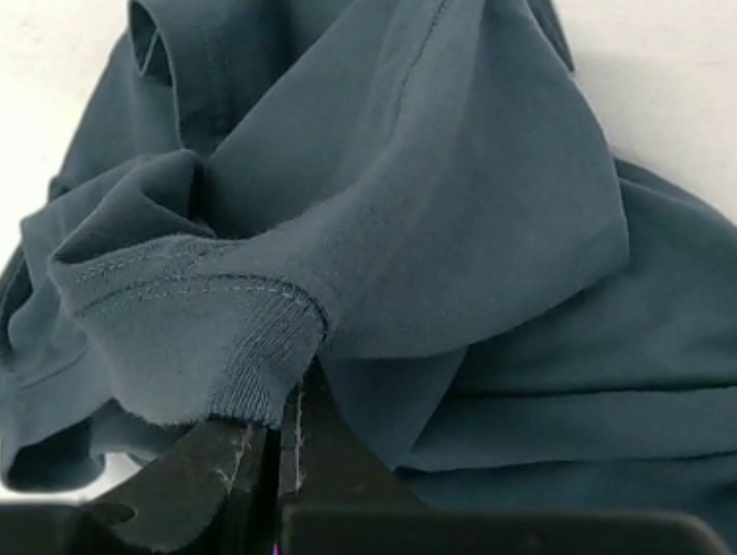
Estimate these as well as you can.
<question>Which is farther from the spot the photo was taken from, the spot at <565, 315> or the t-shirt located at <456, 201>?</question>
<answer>the spot at <565, 315></answer>
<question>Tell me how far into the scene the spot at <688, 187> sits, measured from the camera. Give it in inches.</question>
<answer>11.1 inches</answer>
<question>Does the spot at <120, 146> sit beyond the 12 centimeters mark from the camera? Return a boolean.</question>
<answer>true</answer>
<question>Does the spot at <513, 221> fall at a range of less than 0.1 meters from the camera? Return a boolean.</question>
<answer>false</answer>
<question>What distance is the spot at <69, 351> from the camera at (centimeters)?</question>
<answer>25.6 centimeters</answer>
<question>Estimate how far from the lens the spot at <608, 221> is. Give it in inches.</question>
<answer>8.0 inches</answer>
